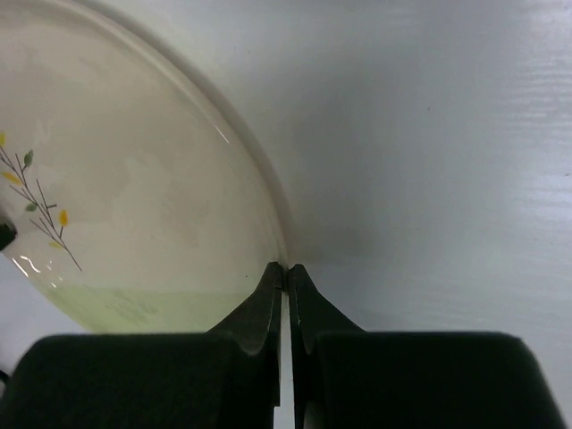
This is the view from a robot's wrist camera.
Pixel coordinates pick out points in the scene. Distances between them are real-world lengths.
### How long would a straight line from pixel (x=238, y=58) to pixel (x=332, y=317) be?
8.8 cm.

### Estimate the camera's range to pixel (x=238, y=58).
11.7 cm.

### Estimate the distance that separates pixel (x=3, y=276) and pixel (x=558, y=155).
36.8 cm.

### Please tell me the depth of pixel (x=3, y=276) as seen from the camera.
28.4 cm.

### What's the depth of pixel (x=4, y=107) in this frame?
16.3 cm.

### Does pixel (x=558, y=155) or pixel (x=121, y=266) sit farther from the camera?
Pixel (x=121, y=266).

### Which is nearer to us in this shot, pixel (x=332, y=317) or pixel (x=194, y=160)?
Pixel (x=332, y=317).

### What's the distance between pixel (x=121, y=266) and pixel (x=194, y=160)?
9.2 cm.

